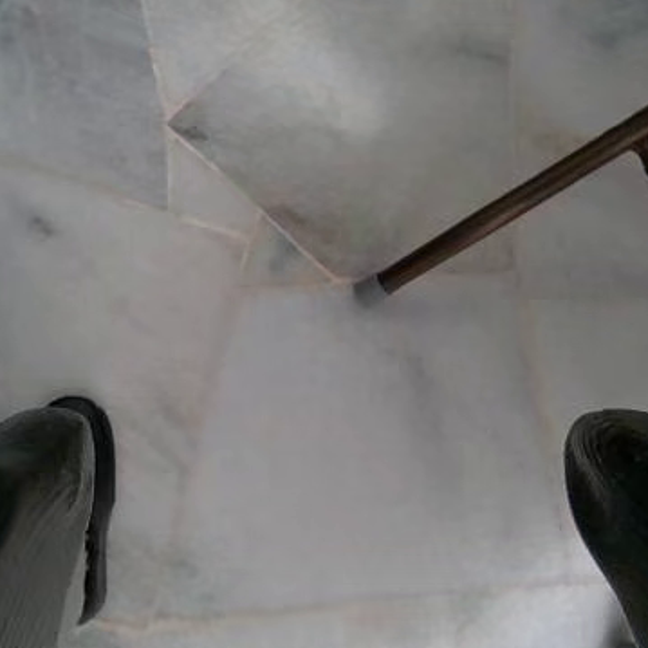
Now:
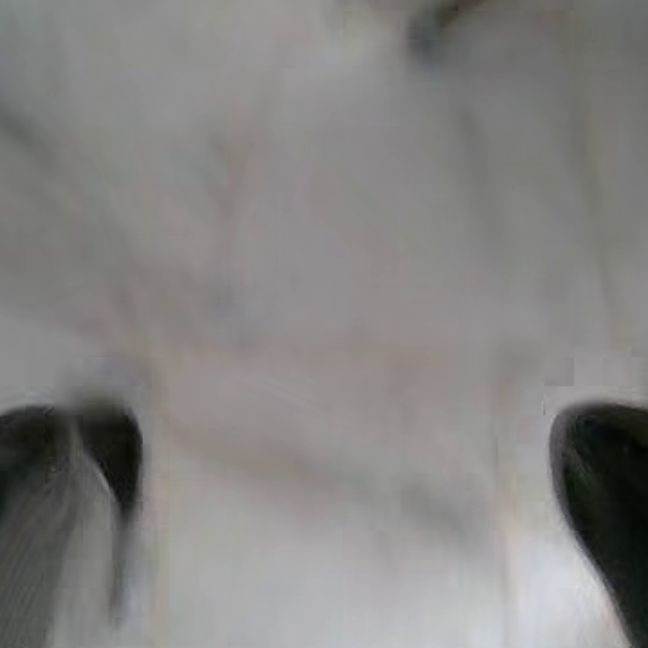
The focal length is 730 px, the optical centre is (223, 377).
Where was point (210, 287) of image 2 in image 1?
[173, 537]
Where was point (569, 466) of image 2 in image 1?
on the gripper
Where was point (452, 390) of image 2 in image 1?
[412, 613]
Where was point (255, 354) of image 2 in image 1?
[221, 596]
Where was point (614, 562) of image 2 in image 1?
on the gripper
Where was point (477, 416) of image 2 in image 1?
[437, 635]
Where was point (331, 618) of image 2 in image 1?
out of view
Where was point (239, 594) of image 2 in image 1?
out of view
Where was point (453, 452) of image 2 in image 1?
out of view
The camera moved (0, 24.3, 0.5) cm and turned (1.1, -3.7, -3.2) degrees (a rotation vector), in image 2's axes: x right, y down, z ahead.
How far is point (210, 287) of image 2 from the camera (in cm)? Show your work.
Same point in image 1: (173, 537)
Lens distortion: small
Corrected for the turn = (173, 537) rotated by (-1.1, 3.7, 3.2) degrees = (211, 550)
Parallax in y = 550 - 287 = 263 px
Pixels from centre = 550 - 377 = 173 px
Depth = (focal length × move down - pixels from centre × move ahead) / parallax = (730 × 24.3 - 173 × 0.5) / 263 = (17739 - 86.5) / 263 = 17652.5 / 263 = 67.1 cm
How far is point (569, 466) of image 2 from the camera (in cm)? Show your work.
Same point in image 1: it moves with the camera, so can't triangulate
Estimated depth ≈ 10.0 cm
